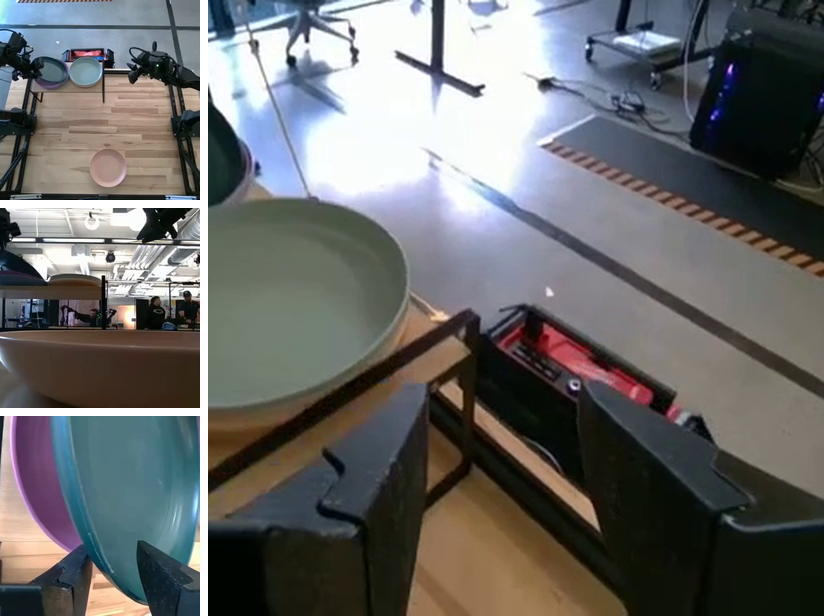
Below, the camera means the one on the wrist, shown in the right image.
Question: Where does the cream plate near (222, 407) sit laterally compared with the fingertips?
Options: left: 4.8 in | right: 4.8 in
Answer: left: 4.8 in

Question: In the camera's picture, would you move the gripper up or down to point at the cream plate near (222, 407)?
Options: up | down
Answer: down

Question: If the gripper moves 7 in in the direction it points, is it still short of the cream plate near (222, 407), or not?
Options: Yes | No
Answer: No

